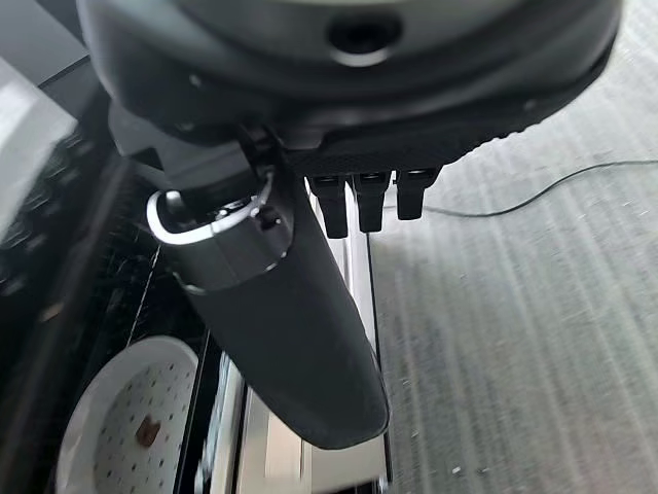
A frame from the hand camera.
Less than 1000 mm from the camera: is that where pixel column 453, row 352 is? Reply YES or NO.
YES.
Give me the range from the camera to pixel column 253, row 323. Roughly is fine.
66 mm.
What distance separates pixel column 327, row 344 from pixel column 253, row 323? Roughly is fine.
20 mm.
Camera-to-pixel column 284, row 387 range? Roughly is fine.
77 mm.
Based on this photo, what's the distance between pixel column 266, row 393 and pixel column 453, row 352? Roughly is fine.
598 mm.
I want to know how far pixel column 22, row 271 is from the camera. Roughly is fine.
146 mm.
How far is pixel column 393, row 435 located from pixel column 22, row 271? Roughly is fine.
594 mm.
